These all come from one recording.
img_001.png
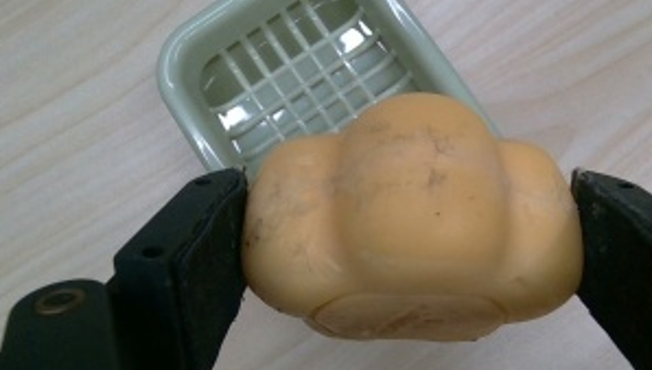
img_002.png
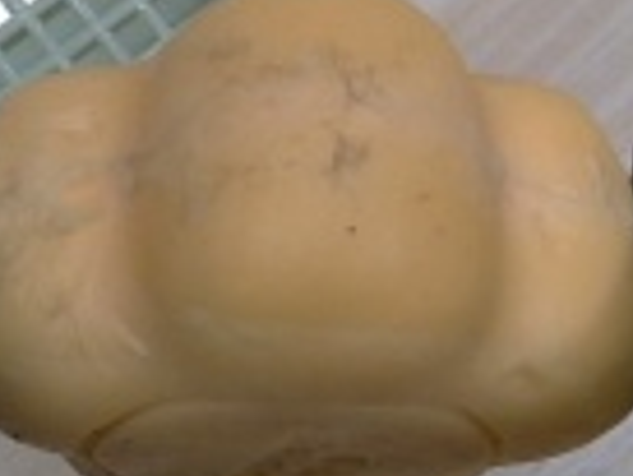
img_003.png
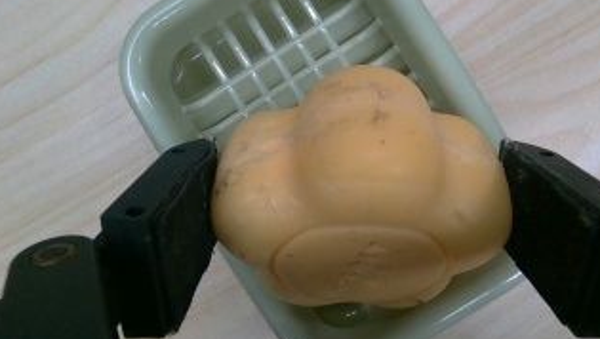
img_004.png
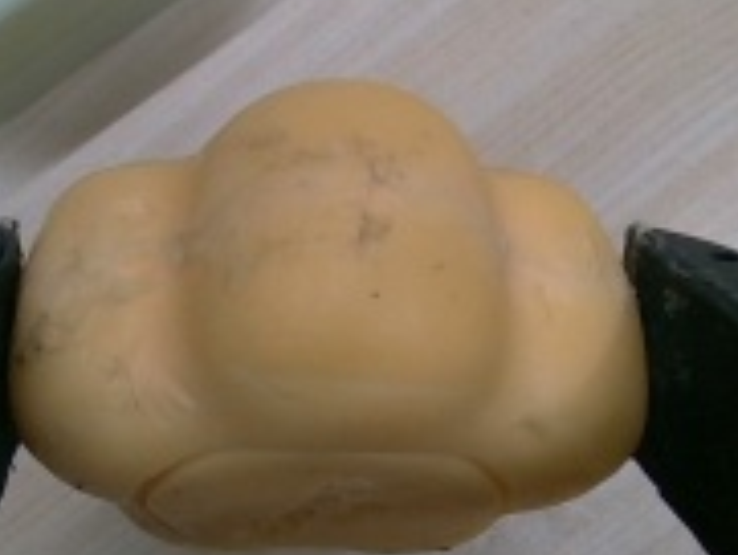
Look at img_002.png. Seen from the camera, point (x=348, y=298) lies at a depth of 7.3 cm.
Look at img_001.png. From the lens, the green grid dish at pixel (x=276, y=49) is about 17.6 cm away.
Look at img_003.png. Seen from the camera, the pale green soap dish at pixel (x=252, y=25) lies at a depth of 12.8 cm.
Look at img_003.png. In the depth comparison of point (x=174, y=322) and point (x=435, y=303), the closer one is point (x=174, y=322).
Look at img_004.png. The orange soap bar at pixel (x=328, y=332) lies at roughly 7.0 cm from the camera.
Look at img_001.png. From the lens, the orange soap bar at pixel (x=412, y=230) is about 7.0 cm away.
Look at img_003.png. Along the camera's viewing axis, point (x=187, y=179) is 8.0 cm out.
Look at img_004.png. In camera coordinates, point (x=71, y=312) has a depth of 7.7 cm.
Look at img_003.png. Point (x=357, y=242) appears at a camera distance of 7.4 cm.
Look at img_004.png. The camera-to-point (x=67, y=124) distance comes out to 16.2 cm.
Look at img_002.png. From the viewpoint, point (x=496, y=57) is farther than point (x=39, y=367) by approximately 11.9 cm.
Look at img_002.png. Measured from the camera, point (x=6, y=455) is 18.3 cm away.
